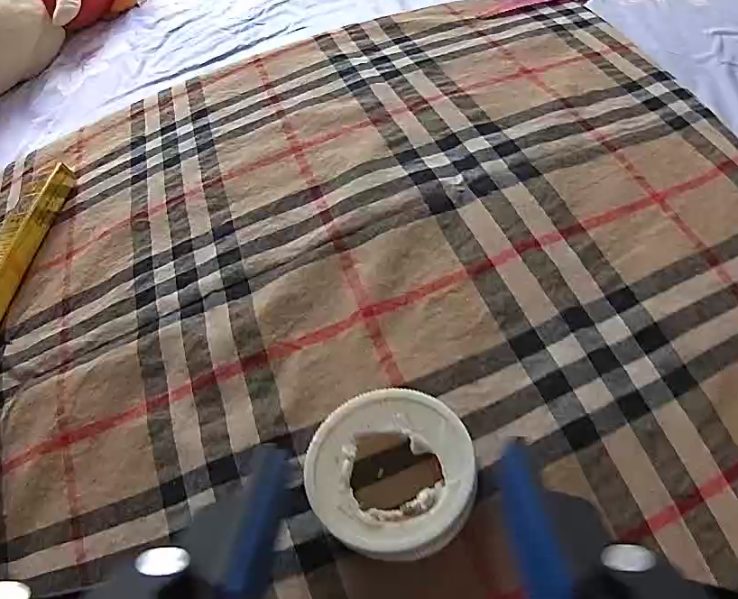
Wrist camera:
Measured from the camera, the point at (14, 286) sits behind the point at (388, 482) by 69 mm.
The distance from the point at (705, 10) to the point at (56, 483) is 967 mm.
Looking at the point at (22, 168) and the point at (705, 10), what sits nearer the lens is the point at (22, 168).
